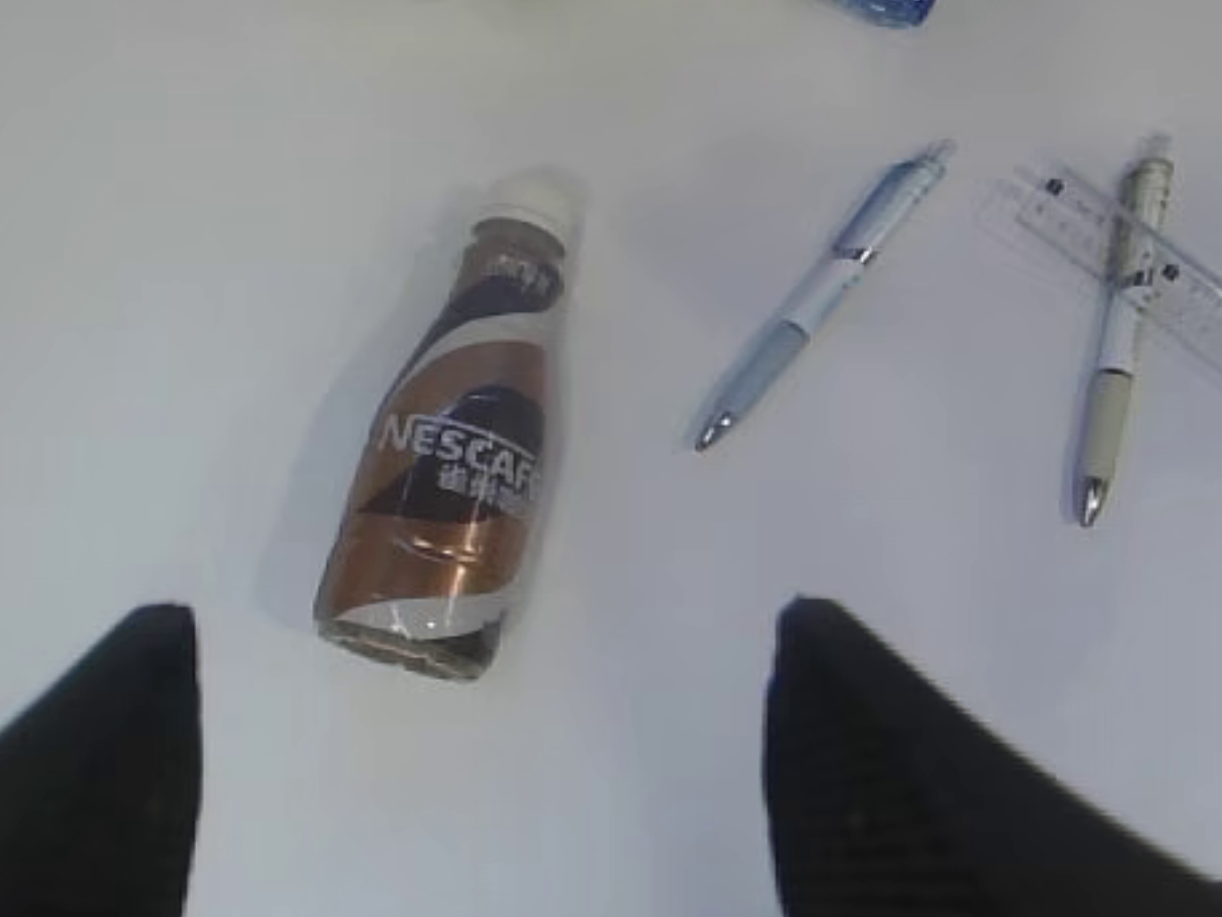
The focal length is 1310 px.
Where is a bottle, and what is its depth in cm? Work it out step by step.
Pixel: (431, 552)
Edge pixels: (389, 395), (547, 445)
Apparent size = sqrt((547 - 389)^2 + (445 - 395)^2) = 166 px
True size: about 5.2 cm
Distance from the camera = focal length * true size / apparent size = 1310 * 5.2 / 166 = 41.0 cm
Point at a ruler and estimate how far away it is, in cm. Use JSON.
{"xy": [1065, 212], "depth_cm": 47.8}
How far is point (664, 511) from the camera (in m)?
0.449
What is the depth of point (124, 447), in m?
0.454
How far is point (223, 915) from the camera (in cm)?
41.5
